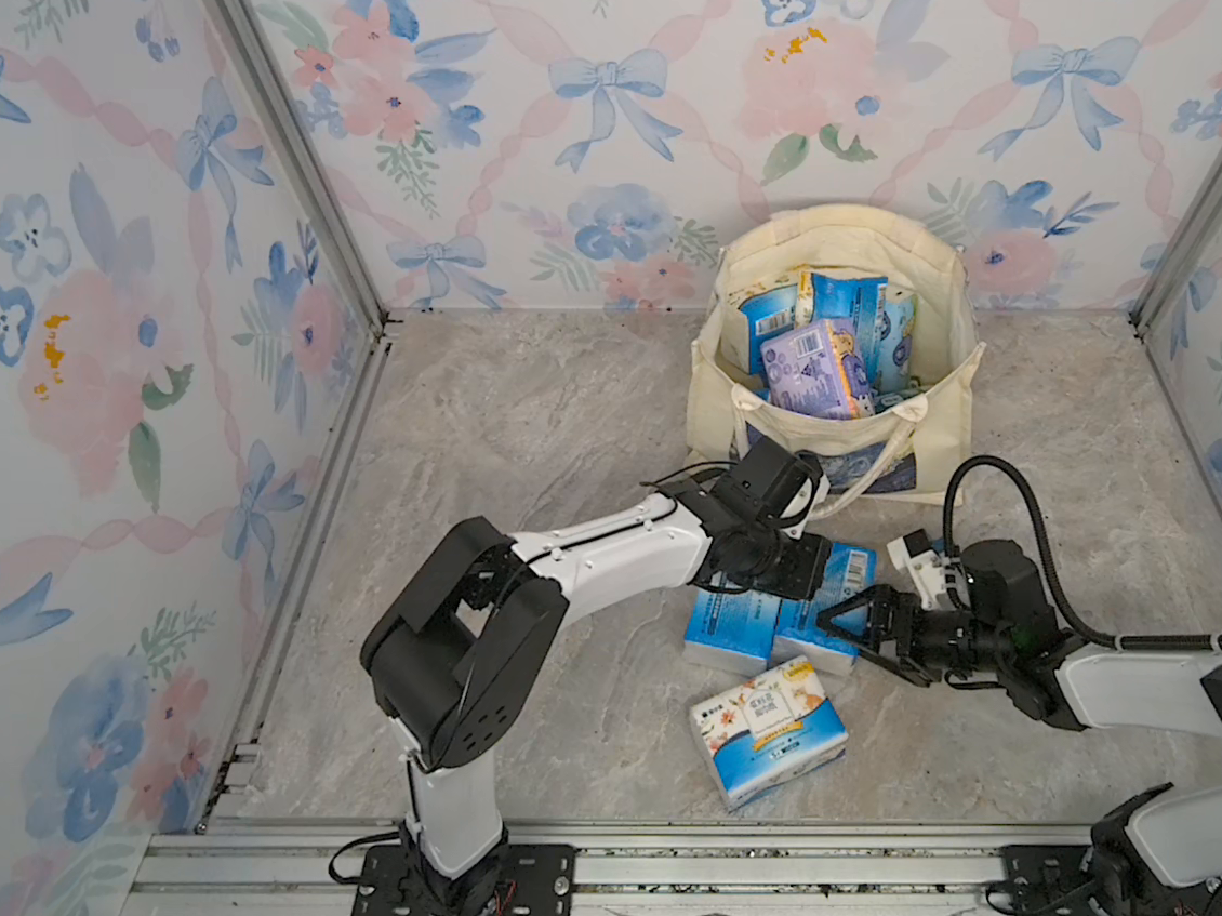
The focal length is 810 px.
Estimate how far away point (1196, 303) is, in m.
1.161
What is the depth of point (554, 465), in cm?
106.8
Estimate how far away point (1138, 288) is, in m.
1.246
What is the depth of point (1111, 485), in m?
1.049
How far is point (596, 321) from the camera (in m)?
1.236
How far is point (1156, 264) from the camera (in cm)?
120.6
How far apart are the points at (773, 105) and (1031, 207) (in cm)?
39.8
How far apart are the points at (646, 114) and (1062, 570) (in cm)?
76.2
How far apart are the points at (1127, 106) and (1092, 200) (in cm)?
14.4
